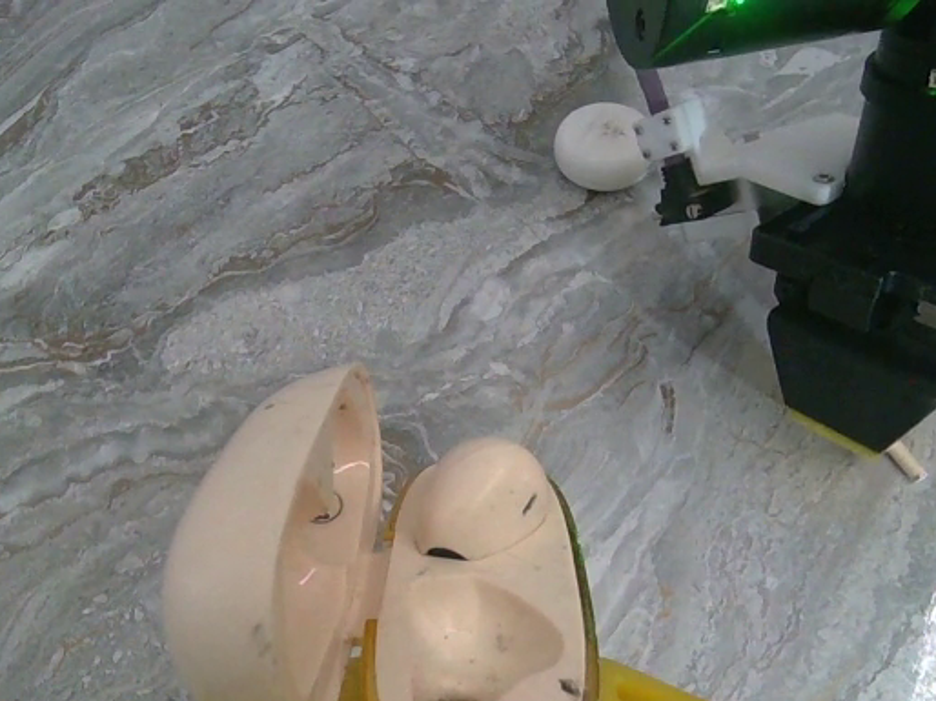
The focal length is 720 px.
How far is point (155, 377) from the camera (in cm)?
31.5
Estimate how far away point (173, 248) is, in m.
0.350
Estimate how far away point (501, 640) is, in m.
0.071
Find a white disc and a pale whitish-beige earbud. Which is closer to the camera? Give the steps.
White disc: pixel (596, 146), depth ≈ 33.7 cm
Pale whitish-beige earbud: pixel (487, 492), depth ≈ 8.1 cm
Comparison: 8.1 < 33.7
Closer to the camera: pale whitish-beige earbud
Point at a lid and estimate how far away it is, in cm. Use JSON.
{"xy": [268, 592], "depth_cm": 5.5}
